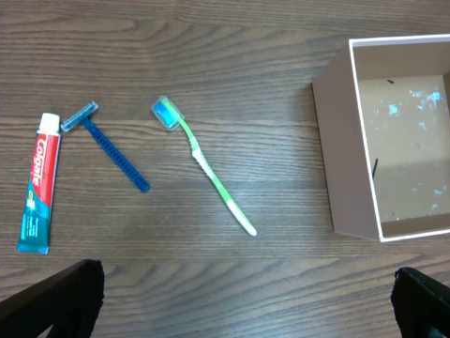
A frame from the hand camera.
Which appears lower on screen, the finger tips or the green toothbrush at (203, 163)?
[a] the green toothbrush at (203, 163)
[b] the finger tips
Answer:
[b] the finger tips
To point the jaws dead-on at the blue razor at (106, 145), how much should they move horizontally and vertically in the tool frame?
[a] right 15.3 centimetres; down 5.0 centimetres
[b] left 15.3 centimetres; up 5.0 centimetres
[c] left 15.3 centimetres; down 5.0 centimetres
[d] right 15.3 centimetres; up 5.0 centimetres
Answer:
[c] left 15.3 centimetres; down 5.0 centimetres
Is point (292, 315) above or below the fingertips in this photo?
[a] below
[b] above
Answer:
[a] below
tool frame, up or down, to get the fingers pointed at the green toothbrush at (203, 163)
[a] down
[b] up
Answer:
[a] down
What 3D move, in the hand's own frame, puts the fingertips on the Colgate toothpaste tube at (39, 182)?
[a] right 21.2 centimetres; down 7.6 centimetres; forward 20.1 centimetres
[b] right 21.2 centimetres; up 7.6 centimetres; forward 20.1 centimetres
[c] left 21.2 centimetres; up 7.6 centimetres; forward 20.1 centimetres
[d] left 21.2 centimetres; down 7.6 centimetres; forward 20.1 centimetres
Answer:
[d] left 21.2 centimetres; down 7.6 centimetres; forward 20.1 centimetres
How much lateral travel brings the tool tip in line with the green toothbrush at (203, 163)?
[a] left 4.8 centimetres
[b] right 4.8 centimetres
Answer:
[a] left 4.8 centimetres
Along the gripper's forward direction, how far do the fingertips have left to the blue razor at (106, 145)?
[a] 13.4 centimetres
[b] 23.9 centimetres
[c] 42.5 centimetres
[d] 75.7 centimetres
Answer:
[b] 23.9 centimetres
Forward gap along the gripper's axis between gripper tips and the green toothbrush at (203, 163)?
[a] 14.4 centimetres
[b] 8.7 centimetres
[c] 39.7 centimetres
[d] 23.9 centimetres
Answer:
[d] 23.9 centimetres
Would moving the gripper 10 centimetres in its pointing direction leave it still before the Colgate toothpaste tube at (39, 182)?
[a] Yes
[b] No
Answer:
[a] Yes
